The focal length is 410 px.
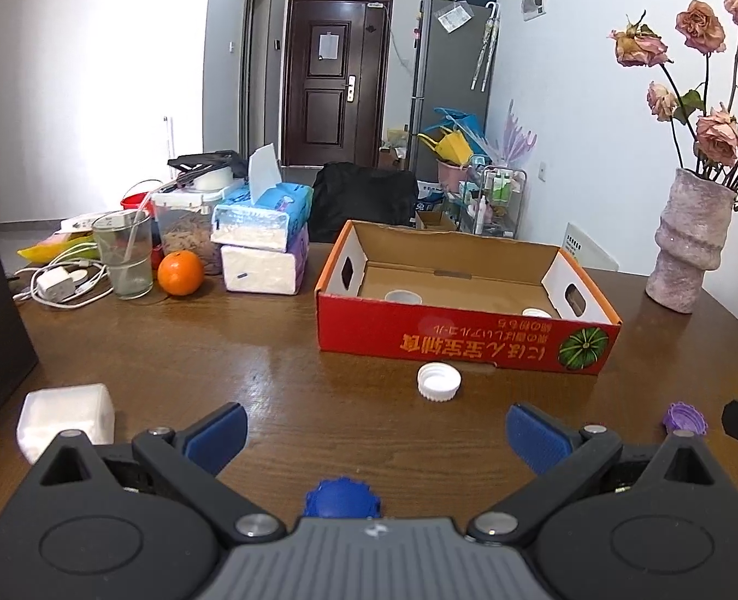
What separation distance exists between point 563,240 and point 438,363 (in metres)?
1.380

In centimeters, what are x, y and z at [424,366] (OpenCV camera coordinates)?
(5.4, 6.4, 39.3)

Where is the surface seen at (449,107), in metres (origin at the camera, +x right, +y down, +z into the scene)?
(0.589, -1.431, 2.763)

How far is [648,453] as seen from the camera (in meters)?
0.078

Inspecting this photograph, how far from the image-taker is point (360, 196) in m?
1.781

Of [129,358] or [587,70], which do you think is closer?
[129,358]

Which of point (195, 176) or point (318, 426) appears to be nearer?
point (318, 426)

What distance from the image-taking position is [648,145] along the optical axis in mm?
974

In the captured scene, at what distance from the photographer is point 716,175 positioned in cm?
45.4

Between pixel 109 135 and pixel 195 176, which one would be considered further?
pixel 109 135

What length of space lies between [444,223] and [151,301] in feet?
6.942

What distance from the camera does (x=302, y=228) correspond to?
1.902 feet

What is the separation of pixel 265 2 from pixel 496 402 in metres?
4.291

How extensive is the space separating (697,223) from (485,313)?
451 mm

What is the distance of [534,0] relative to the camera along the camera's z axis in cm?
168.2

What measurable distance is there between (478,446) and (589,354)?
6.99 inches

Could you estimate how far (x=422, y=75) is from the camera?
266.0 cm

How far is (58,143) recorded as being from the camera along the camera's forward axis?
7.678 ft

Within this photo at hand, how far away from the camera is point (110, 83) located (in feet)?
7.118

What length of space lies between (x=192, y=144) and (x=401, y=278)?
245.8 centimetres

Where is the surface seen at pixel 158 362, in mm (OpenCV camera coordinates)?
(-224, 66, 389)

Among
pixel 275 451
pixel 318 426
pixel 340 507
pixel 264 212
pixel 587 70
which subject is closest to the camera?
pixel 340 507

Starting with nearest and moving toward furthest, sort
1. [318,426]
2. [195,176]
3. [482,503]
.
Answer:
[482,503] → [318,426] → [195,176]
